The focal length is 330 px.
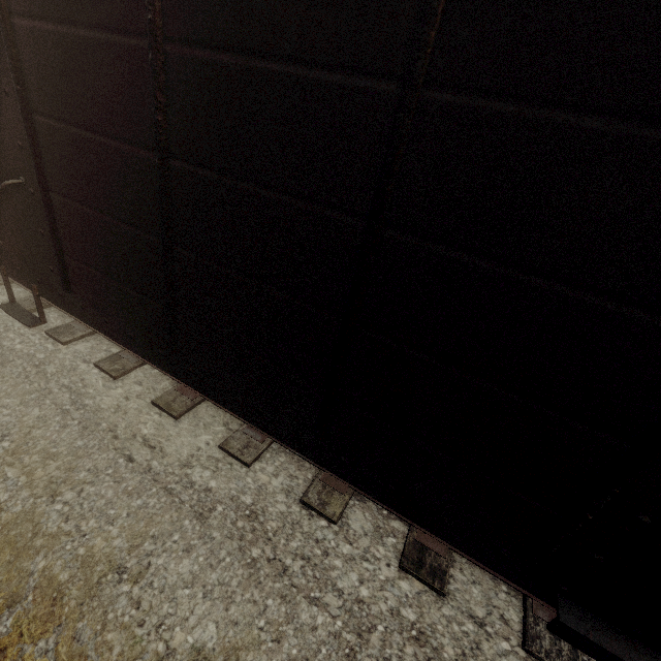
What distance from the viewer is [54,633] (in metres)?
2.38

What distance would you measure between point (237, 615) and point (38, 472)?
2.28 m

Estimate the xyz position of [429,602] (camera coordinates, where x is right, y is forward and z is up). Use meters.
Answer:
(0.81, 2.72, -2.24)

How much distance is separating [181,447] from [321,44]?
3.57 m

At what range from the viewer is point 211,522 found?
10.0 ft

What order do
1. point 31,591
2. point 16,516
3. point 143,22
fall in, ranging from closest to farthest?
1. point 143,22
2. point 31,591
3. point 16,516

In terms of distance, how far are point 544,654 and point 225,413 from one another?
3.56 metres

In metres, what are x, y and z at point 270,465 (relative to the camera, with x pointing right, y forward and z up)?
(-0.64, 3.50, -1.43)

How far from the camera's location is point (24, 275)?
3.32 metres

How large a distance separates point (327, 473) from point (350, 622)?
3.92 feet

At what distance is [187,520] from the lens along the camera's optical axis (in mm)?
3031

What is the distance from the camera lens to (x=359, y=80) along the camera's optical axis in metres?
1.29

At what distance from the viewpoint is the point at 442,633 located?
2.58 metres

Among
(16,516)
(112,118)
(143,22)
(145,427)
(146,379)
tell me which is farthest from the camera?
(146,379)

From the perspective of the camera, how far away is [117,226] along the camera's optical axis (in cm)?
233

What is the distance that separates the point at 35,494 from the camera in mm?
2963

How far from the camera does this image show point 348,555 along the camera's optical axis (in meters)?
2.92

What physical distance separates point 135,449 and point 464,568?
340 centimetres

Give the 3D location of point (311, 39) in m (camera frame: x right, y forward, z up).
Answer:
(-0.08, 1.31, 1.15)

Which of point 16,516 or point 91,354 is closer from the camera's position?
point 16,516

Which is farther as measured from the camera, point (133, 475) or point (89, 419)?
point (89, 419)

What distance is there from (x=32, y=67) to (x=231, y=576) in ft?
12.9

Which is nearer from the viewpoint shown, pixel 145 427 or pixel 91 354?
pixel 145 427
